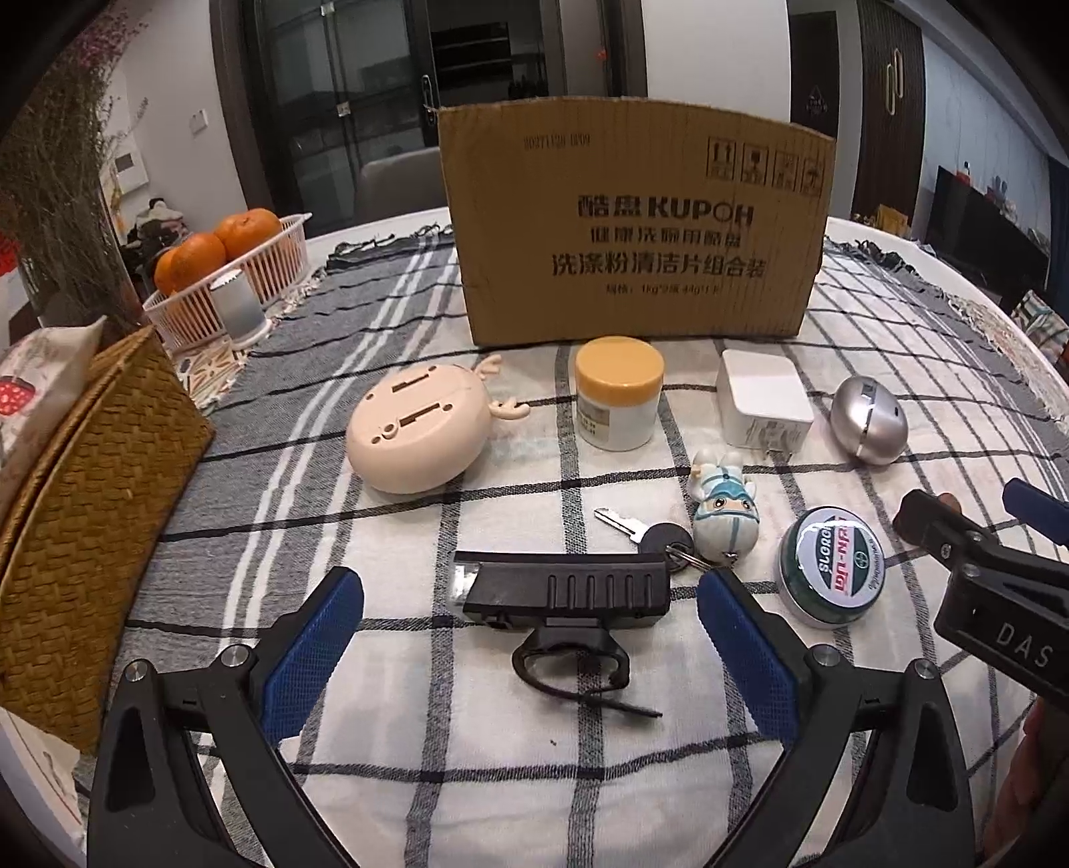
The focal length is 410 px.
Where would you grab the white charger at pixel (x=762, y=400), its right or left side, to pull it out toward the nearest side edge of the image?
right
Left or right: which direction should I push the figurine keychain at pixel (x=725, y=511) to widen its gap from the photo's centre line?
right
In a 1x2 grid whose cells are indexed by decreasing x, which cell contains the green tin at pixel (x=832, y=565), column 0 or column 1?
column 0
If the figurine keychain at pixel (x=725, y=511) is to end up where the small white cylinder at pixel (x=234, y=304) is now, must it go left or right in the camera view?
left
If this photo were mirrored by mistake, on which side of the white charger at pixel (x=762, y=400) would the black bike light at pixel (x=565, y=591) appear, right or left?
right
